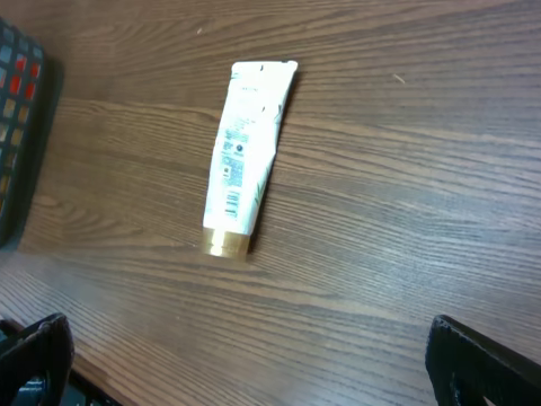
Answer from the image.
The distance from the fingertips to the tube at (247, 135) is 29.4 cm.
